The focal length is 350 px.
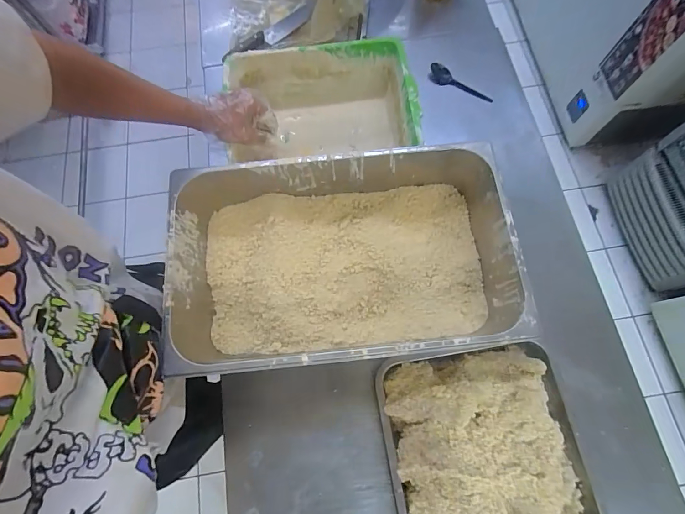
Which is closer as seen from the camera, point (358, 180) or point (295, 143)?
point (358, 180)

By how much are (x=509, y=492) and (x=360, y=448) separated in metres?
0.22

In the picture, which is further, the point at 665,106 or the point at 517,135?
the point at 665,106

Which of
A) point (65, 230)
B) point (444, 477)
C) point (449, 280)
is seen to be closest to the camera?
point (65, 230)

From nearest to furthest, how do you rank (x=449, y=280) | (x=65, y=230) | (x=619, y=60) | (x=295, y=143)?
1. (x=65, y=230)
2. (x=449, y=280)
3. (x=295, y=143)
4. (x=619, y=60)

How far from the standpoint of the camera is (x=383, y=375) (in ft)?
1.85

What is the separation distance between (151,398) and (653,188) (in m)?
1.85

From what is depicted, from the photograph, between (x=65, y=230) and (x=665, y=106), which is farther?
(x=665, y=106)

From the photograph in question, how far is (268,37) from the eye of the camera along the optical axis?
82.8 cm

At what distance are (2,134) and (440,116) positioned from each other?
0.77 metres

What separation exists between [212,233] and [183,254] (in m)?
0.11

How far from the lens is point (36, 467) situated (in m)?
0.27

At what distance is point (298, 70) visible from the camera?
0.72 meters

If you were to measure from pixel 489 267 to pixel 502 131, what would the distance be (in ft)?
1.17

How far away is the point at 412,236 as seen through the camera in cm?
66.5

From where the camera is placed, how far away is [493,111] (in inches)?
30.46

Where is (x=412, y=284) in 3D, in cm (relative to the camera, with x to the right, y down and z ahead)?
(12.6, 4.9, 62.9)

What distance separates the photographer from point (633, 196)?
1.49m

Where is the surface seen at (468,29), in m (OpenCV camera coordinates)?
(0.296, -0.534, 0.820)

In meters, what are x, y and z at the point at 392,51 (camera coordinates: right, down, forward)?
(0.100, -0.406, 0.690)

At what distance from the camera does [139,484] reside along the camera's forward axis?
12.22 inches

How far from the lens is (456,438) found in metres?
0.51

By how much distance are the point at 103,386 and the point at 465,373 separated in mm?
475
